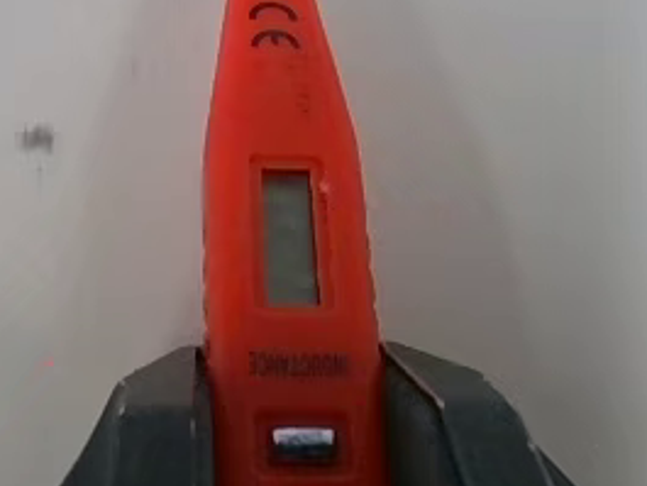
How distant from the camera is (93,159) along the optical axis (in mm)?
118

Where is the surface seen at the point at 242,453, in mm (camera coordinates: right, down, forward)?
(-7, 18, 81)

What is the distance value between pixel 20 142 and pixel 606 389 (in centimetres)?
7.6

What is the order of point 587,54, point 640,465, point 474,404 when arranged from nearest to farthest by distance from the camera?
point 474,404 < point 640,465 < point 587,54

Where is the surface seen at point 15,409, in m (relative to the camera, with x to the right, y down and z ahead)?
(-0.033, 0.018, 0.099)

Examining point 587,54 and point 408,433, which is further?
point 587,54

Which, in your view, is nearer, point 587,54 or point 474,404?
point 474,404

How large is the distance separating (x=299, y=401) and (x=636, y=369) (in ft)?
0.159

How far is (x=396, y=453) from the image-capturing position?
8.2 cm

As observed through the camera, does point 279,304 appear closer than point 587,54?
Yes

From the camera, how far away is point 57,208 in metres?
0.114

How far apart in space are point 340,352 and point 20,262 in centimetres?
4.4

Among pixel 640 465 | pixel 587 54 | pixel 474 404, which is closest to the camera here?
pixel 474 404

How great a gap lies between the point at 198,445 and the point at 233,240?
2.5cm

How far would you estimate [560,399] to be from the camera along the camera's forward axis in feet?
0.355

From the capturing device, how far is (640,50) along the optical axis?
5.69 inches

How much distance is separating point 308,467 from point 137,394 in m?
0.016

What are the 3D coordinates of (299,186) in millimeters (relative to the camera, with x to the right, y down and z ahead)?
(-3, -5, 96)

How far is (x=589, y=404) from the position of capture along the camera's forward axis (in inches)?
4.30

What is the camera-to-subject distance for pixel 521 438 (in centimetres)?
7.5

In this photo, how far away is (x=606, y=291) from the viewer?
0.120 metres

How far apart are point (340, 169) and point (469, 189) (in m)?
0.030

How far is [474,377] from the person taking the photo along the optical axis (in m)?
0.084
